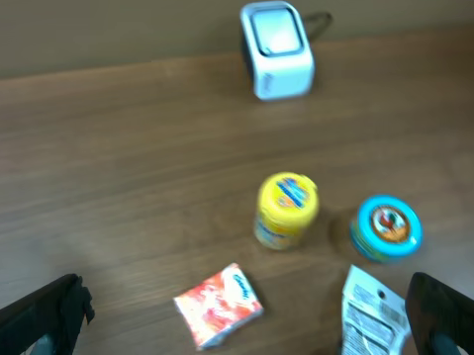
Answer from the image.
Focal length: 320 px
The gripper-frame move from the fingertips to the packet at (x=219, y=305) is 0.026 meters to the left, 0.174 meters down and 0.153 meters forward.
